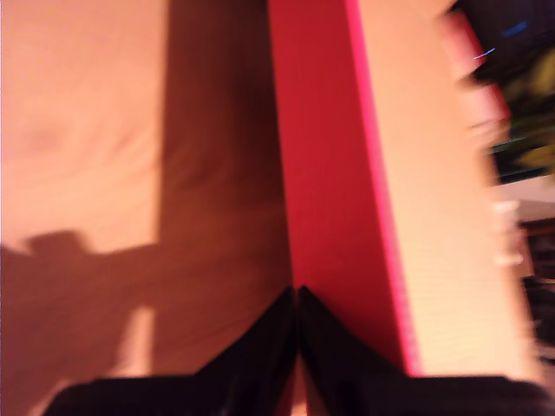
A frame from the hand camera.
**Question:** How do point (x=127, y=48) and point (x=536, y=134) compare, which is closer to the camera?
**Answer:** Point (x=127, y=48).

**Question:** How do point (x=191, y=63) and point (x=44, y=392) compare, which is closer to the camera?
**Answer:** Point (x=44, y=392).

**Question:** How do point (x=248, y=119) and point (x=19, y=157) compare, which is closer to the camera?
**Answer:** Point (x=19, y=157).

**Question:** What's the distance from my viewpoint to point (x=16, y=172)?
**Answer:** 163 millimeters.

